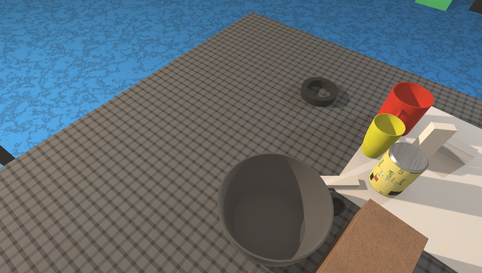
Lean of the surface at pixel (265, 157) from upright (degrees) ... 2
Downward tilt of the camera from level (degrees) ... 51
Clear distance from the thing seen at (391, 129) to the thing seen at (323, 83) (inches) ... 5.8
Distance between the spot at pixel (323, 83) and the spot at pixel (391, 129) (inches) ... 10.1
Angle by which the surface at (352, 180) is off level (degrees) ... 0
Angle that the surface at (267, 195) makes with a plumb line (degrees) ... 90
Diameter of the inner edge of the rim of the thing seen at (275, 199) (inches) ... 7.8
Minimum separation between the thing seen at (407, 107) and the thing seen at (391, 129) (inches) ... 0.4
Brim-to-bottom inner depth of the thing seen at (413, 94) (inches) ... 4.0
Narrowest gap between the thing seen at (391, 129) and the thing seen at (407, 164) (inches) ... 0.8
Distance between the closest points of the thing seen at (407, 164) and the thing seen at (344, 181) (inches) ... 1.1
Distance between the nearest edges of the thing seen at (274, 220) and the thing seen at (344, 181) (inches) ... 1.7
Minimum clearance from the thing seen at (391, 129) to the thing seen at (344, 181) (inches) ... 2.9
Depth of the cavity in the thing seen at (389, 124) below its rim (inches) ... 3.7
